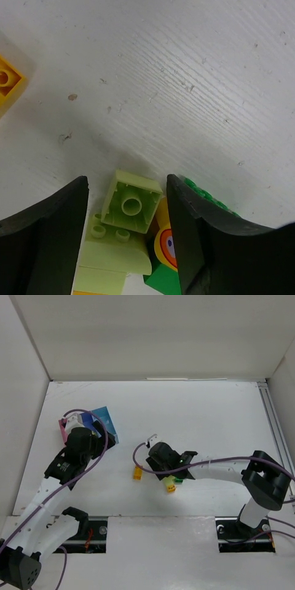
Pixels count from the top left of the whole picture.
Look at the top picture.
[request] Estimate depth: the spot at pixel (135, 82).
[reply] It's about 15.8 cm away.
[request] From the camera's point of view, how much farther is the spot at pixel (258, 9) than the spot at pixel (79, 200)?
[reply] The spot at pixel (258, 9) is farther by 3.4 cm.
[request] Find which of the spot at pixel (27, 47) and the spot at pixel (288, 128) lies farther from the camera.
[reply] My answer is the spot at pixel (288, 128).
